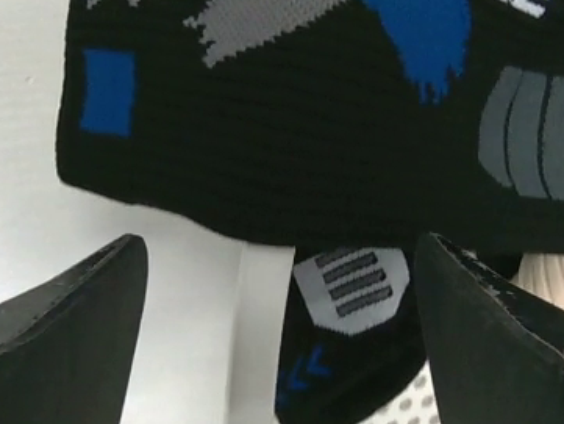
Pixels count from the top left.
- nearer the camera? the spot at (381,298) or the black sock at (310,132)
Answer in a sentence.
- The nearer to the camera, of the spot at (381,298) and the black sock at (310,132), is the black sock at (310,132).
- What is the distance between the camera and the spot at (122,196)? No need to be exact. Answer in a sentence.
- The camera sees the spot at (122,196) at a depth of 159 mm.
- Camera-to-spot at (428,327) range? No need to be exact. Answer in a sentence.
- The distance from the camera to the spot at (428,327) is 149 mm.
